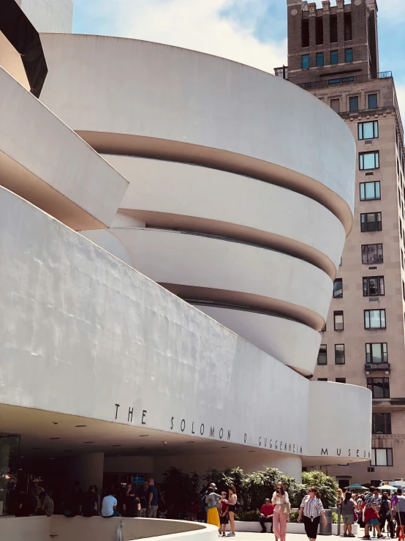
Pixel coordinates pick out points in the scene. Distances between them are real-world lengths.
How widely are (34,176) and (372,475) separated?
45513mm

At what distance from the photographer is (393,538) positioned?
22359 mm

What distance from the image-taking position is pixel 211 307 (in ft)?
87.1

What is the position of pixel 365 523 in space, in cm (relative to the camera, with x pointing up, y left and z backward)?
(-751, -483, -2169)

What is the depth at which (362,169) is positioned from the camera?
6141 centimetres

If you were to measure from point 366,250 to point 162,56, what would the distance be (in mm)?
37891

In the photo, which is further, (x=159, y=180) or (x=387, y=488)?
(x=387, y=488)

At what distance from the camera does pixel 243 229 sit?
87.9 ft

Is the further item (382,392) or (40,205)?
(382,392)

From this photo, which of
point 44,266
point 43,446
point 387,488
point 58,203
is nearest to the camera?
point 44,266

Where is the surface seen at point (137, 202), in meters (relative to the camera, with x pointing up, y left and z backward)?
(2.30, 2.19, -24.72)

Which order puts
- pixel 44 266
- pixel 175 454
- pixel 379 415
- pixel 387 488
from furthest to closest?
1. pixel 379 415
2. pixel 387 488
3. pixel 175 454
4. pixel 44 266

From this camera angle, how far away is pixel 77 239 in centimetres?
1435

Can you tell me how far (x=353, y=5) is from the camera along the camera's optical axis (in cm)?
7169

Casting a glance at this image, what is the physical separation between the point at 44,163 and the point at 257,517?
1498cm

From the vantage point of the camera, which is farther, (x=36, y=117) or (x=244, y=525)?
(x=244, y=525)

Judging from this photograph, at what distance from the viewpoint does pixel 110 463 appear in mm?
30859

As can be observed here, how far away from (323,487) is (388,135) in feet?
131

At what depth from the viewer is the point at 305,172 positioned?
2831 centimetres

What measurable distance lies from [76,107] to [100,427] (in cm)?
1158

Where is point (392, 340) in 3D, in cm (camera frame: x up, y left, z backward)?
(-538, -1470, -5662)

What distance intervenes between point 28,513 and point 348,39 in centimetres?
6451

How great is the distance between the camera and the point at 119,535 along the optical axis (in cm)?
1627
